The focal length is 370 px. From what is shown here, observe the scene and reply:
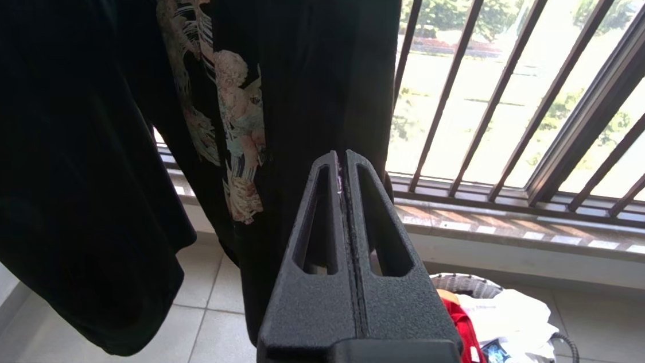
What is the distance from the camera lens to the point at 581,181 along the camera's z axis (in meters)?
1.173

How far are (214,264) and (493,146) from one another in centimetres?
98.3

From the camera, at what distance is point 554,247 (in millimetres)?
1178

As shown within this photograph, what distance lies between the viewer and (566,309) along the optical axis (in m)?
1.302

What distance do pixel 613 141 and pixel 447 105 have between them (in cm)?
47.9

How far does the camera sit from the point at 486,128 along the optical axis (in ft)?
3.339

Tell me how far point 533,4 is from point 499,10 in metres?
0.066

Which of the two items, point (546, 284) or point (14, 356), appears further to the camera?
point (546, 284)

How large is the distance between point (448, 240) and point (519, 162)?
31.9 centimetres

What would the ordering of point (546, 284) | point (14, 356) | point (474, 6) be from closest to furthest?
point (474, 6), point (14, 356), point (546, 284)

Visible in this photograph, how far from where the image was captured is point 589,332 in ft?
4.107

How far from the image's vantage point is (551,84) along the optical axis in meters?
0.940

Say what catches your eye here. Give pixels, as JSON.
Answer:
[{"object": "black T-shirt", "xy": [112, 111]}]

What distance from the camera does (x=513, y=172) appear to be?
1188 mm

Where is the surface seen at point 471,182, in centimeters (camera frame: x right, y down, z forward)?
(47.9, 0.3, 121.8)

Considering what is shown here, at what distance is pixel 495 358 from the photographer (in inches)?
33.09

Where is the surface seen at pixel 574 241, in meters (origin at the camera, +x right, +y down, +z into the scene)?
(0.774, 0.184, 1.173)

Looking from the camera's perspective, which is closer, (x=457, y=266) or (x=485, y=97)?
(x=485, y=97)
